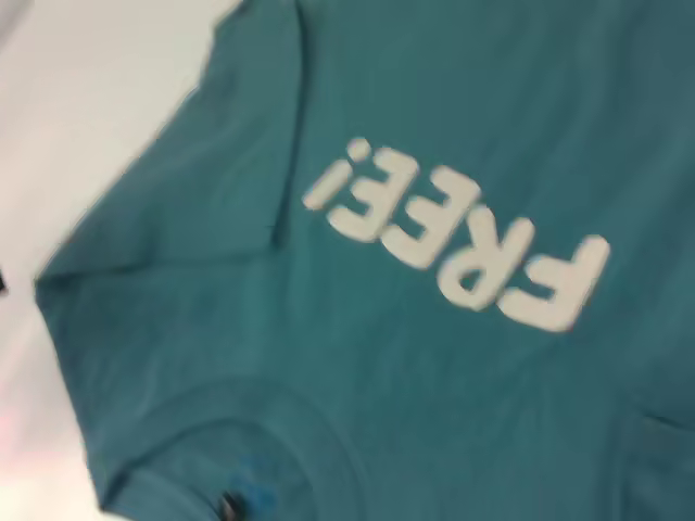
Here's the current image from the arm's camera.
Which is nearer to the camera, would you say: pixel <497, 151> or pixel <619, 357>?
Of the two, pixel <497, 151> and pixel <619, 357>, the one nearest the camera is pixel <619, 357>.
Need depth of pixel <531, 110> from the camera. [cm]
Looking through the camera, pixel <531, 110> is about 33.6 cm away.
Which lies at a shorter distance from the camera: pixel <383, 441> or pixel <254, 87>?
Depth-wise, of pixel <383, 441> and pixel <254, 87>, the nearer is pixel <383, 441>.
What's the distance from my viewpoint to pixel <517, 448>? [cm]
The camera sees pixel <517, 448> at a depth of 27.3 cm.
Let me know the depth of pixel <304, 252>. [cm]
Along the camera's viewing axis, pixel <304, 252> is 37.6 cm out.
